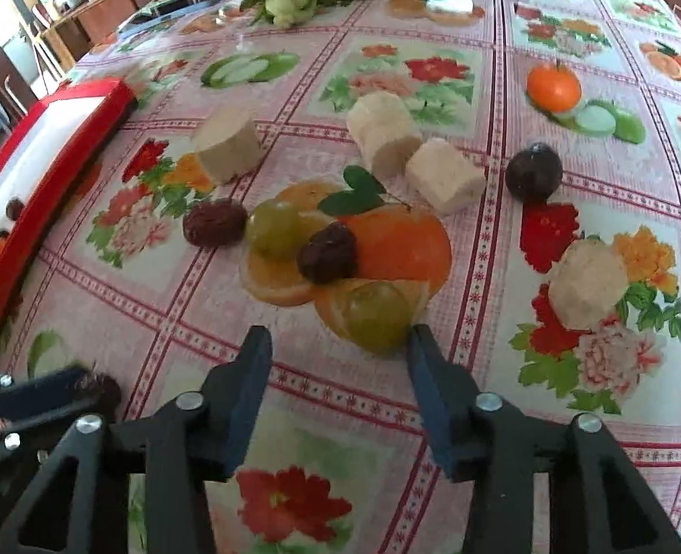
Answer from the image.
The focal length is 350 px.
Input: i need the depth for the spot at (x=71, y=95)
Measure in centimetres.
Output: Roughly 25.4 cm.
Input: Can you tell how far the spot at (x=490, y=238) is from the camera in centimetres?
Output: Roughly 13.9 cm.
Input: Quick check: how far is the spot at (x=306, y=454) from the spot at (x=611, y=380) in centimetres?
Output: Roughly 12.0 cm.
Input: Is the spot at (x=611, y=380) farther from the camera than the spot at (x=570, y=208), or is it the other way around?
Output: The spot at (x=570, y=208).
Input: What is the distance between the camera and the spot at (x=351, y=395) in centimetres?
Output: Roughly 12.3 cm.
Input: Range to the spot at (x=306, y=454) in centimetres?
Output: Roughly 11.6 cm.
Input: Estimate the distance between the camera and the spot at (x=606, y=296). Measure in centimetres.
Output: Roughly 9.8 cm.
